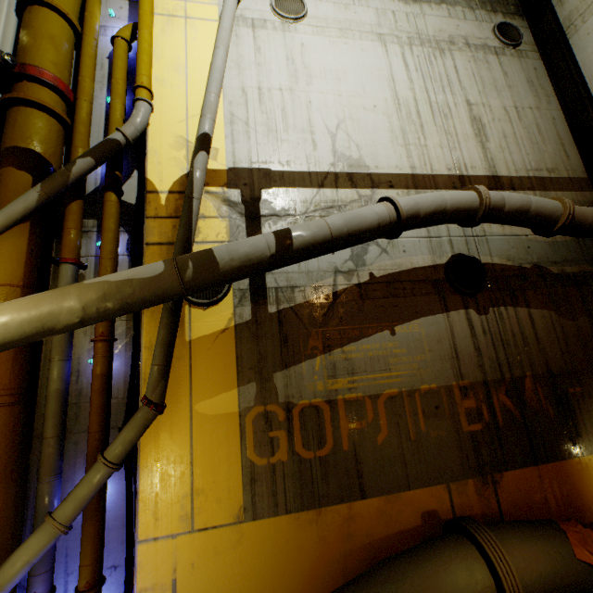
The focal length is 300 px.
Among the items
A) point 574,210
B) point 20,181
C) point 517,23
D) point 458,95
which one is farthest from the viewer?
point 517,23

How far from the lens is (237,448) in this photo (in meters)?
4.15

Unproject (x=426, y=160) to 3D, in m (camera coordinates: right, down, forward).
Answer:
(2.68, -2.79, 6.10)

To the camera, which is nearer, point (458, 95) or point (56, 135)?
point (56, 135)

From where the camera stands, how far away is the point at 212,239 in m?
4.89

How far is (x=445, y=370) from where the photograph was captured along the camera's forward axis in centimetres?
497

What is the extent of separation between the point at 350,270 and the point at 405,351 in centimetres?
164

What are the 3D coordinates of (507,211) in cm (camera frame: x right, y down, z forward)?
(326, -131, 459)

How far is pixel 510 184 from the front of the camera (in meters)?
6.31

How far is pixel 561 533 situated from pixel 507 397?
1.88m

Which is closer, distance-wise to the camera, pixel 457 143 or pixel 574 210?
pixel 574 210

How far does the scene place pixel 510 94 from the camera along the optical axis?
279 inches

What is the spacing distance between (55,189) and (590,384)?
372 inches

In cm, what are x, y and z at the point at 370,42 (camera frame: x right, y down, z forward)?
(168, -578, 674)

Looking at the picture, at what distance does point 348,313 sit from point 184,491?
344 cm

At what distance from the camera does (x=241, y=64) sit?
5.95m

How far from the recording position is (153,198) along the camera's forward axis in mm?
4906

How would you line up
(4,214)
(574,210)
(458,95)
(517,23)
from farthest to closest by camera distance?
(517,23) > (458,95) > (574,210) > (4,214)

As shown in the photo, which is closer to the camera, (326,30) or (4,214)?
(4,214)

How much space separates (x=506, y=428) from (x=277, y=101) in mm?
7213

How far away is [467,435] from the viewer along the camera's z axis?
187 inches

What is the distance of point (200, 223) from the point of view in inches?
194

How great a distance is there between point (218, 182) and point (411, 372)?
4609mm
